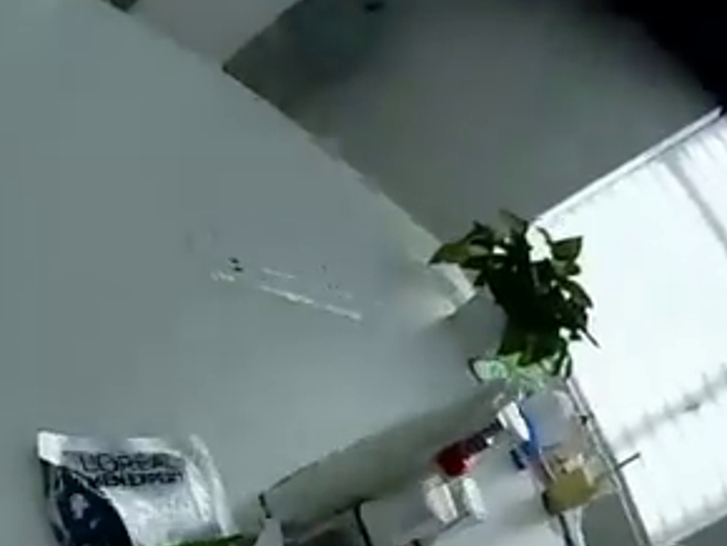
The camera is separated from the dark sachet at column 139, row 524 by 0.21 meters.
The camera is separated from the spot at pixel column 149, row 53 by 0.69 meters.
The camera is separated from the spot at pixel column 129, row 452 by 0.24 meters.
